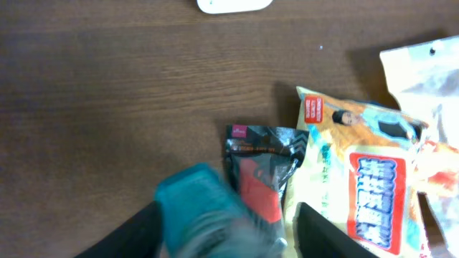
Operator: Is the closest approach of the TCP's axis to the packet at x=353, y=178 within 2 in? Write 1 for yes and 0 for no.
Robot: 0
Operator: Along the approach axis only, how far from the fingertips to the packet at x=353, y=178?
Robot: 102 mm or so.
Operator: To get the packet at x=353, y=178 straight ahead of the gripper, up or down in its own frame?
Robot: It's down in the gripper's frame.
